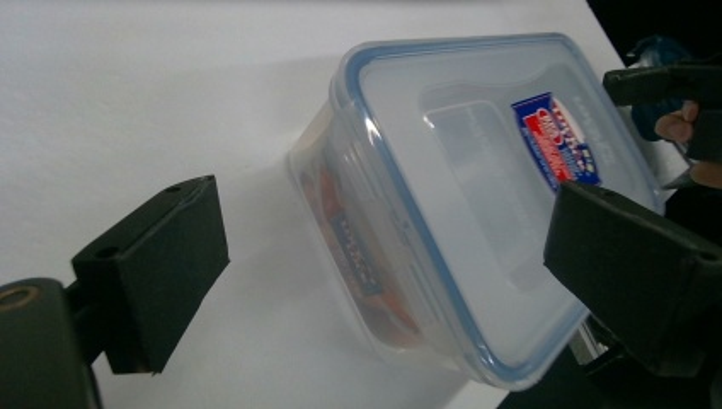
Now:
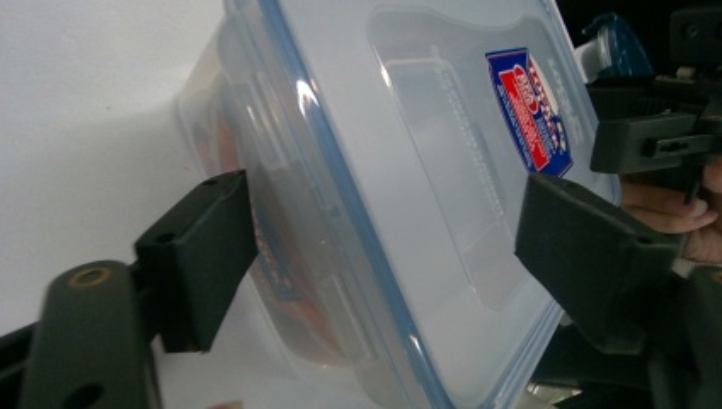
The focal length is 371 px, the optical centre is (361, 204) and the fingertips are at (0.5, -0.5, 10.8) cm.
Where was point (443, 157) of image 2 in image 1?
[482, 185]
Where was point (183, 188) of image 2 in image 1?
[291, 221]
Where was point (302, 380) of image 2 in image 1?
[385, 362]
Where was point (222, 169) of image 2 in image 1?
[323, 203]
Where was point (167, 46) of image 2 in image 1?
[282, 119]
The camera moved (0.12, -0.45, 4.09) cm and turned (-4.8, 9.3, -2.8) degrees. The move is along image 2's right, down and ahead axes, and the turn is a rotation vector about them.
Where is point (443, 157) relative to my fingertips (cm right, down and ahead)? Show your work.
Same point in image 1: (482, 185)
Lens distortion: small, but there's too little parallax to triangulate reliably
Estimated depth ≈ 9.3 cm
Right of the camera = (x - centre x) * depth / focal length = (443 - 361) * 9.3 / 371 = 2.1 cm
Down from the camera = (y - centre y) * depth / focal length = (157 - 204) * 9.3 / 371 = -1.2 cm
Offset = (right, down, depth) - fingertips = (2.1, -1.2, 9.3) - (0.5, -0.5, 10.8) = (1.6, -0.7, -1.5) cm
Between the fingers? maybe
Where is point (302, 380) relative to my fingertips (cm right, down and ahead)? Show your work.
Same point in image 1: (385, 362)
Lens distortion: small
With the camera's turn undone = (385, 362) rotated by (4.8, -9.3, 2.8) degrees = (318, 327)
Disparity in y = 327 - 380 = -53 px
Pixels from centre = 327 - 204 = 123 px
Depth = (focal length * move down - pixels from centre * move ahead) / disparity = (371 * (-0.45) - 123 * 4.09) / (-53) = (-166.95 - 503.07) / (-53) = -670.02 / (-53) = 12.6 cm
Right of the camera = (x - centre x) * depth / focal length = (302 - 361) * 12.6 / 371 = -2.0 cm
Down from the camera = (y - centre y) * depth / focal length = (380 - 204) * 12.6 / 371 = 6.0 cm
Offset = (right, down, depth) - fingertips = (-2.0, 6.0, 12.6) - (0.5, -0.5, 10.8) = (-2.5, 6.5, 1.8) cm
Between the fingers? no
